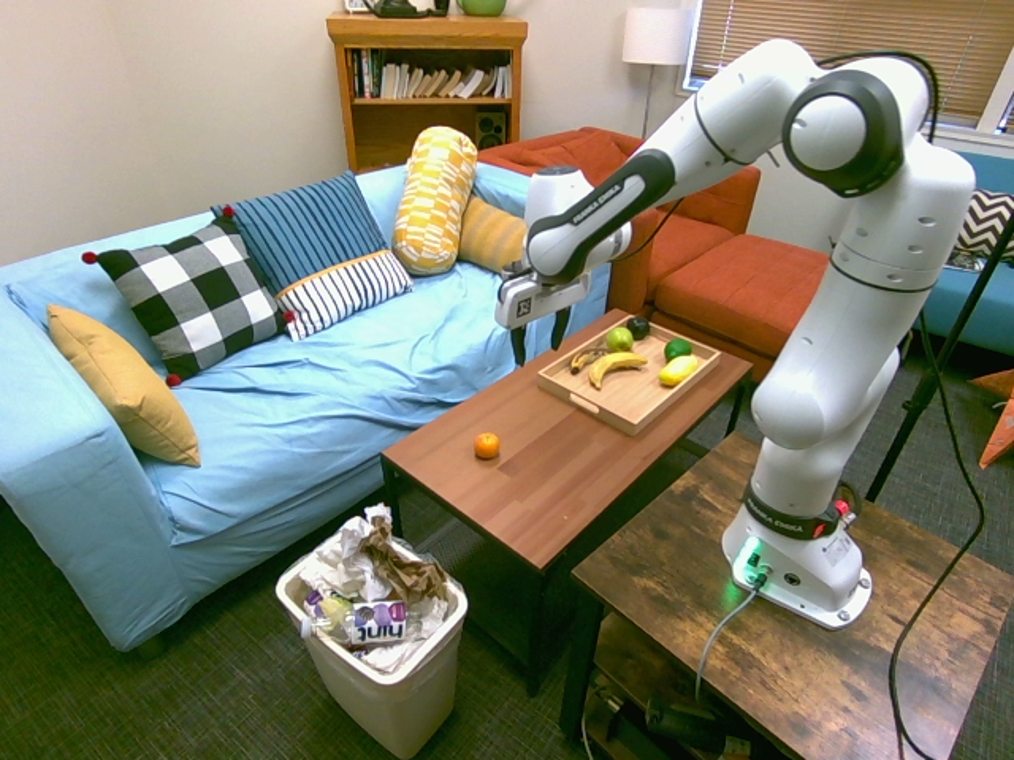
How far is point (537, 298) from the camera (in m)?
1.074
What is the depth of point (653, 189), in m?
0.771
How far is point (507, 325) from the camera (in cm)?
105.3
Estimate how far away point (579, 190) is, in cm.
94.7
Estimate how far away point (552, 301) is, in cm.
109.8
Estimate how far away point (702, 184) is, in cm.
78.5
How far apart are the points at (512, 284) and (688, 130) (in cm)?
38.0
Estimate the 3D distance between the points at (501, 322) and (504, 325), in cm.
0.8
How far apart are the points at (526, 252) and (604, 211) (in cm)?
14.0
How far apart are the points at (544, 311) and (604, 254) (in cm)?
19.6
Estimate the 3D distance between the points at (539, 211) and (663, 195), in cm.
24.0
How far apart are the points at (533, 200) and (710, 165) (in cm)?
29.9
